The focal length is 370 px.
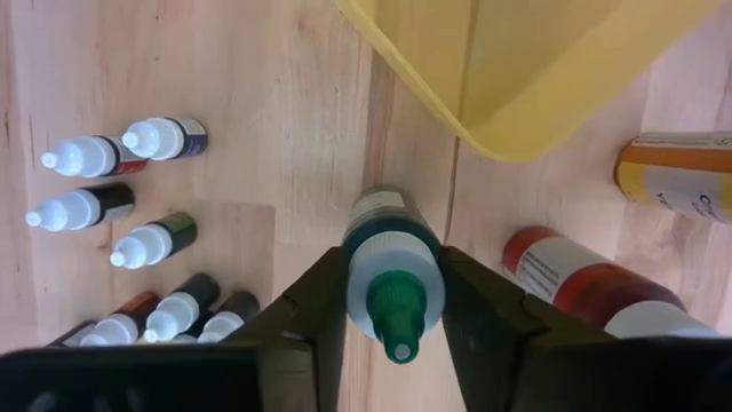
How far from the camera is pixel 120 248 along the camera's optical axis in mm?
153

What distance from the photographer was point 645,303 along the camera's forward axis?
0.107 meters

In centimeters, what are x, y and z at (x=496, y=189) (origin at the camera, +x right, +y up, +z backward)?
(6.6, 0.7, -18.5)

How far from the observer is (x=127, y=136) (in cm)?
14.0

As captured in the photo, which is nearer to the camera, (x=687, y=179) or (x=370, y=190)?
(x=687, y=179)

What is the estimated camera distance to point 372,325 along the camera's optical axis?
0.324 ft

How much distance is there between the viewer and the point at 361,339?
0.202 meters

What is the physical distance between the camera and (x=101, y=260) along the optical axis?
0.200 metres

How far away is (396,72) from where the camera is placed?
17.8 centimetres

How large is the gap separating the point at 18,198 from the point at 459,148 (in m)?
0.232

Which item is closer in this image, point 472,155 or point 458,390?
point 472,155

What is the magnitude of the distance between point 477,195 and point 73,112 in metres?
0.208

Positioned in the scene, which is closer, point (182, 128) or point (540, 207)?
point (182, 128)

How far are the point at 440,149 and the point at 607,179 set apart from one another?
0.084 metres

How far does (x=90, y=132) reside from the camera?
0.189 metres

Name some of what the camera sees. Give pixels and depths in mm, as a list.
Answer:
- red bottle (573, 280): 130 mm
- green food coloring bottle (392, 258): 97 mm

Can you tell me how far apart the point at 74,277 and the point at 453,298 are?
21.2 cm

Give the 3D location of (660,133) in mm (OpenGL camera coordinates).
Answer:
(136, 32, -168)
